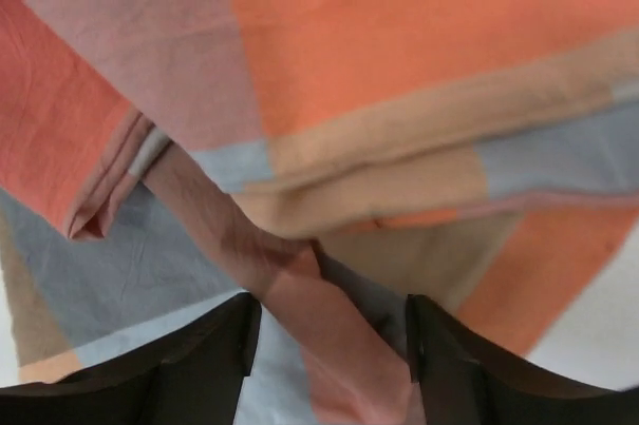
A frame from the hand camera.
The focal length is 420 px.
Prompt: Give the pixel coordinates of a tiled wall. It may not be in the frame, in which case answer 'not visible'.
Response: not visible

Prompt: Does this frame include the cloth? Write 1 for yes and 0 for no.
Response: 1

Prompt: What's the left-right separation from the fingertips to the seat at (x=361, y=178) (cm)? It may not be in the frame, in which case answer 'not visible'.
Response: not visible

